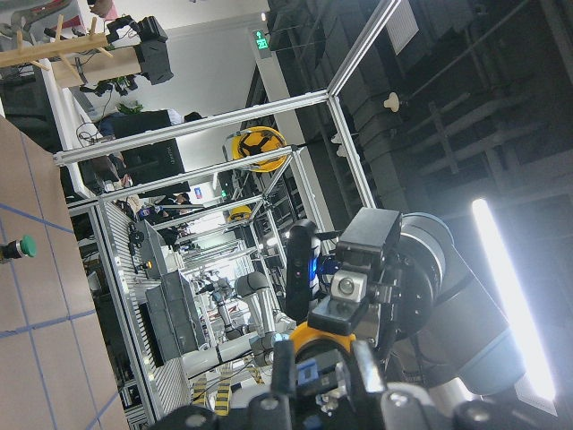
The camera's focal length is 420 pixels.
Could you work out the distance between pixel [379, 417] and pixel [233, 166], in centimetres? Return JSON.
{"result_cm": 187}
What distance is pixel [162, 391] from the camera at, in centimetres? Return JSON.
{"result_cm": 182}
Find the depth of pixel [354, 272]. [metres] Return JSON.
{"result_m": 0.22}
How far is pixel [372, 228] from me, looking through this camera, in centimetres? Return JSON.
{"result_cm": 25}
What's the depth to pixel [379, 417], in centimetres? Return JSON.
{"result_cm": 10}
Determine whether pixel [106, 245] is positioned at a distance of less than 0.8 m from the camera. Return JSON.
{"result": false}
